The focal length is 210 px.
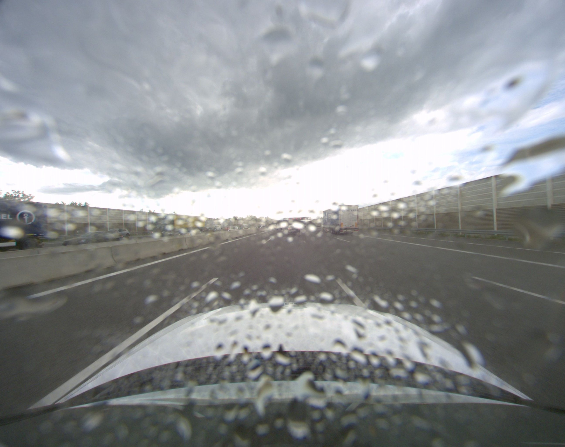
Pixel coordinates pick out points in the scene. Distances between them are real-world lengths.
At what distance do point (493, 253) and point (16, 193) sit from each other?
72.2 m

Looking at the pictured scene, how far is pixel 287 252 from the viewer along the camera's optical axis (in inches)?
449

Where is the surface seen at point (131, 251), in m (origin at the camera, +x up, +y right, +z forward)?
(-1.28, -6.99, 9.51)

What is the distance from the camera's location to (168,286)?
214 inches

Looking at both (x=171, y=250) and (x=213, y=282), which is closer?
(x=213, y=282)

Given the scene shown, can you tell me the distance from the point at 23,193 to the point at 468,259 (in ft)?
227

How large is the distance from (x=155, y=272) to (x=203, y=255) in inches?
149

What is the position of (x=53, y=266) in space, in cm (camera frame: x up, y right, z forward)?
(-130, -701, 635)

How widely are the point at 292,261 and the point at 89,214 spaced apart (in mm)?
48789

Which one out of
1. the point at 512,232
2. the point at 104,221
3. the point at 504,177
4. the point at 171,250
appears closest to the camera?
the point at 171,250

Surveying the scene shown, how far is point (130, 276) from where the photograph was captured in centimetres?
663

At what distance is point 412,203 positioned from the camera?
108 feet

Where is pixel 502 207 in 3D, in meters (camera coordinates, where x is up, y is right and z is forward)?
(1.27, 19.30, 18.90)

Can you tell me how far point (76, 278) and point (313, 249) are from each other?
1003 cm

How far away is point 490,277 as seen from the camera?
5.69 meters

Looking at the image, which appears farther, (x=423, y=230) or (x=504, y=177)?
(x=423, y=230)

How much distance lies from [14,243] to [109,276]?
58.6 feet

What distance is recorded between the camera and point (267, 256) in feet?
33.8

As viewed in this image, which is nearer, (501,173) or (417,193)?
(501,173)

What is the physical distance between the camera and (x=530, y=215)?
54.8 feet

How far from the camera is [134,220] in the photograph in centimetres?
5105

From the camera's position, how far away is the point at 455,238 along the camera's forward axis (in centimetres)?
1932

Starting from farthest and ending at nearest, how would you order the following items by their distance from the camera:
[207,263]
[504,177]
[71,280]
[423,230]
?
[423,230], [504,177], [207,263], [71,280]
